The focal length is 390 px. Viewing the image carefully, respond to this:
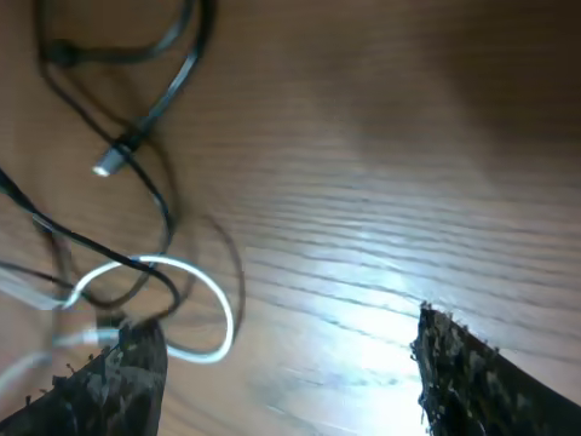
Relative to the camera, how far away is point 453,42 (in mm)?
132

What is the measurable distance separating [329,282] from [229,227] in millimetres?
54

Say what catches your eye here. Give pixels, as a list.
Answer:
- black cable [145,121]
- white cable [230,326]

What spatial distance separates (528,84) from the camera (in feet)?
0.416

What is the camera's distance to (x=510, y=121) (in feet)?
0.431

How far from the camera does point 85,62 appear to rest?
20.0cm

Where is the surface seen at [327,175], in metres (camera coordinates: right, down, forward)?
(0.015, -0.018, 0.162)

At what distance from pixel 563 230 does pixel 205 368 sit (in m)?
0.183

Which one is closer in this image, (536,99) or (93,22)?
(536,99)

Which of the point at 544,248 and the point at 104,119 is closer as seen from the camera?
the point at 544,248

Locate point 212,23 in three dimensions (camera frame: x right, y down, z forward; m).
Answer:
(-0.033, -0.083, 0.166)

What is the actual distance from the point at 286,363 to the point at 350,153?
0.109 m

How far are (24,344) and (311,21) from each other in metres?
0.310

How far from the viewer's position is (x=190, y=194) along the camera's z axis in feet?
0.634

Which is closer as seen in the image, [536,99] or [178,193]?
[536,99]

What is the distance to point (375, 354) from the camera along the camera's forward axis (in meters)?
0.173

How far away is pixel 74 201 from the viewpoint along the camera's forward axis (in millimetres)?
230

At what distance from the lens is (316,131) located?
0.522ft
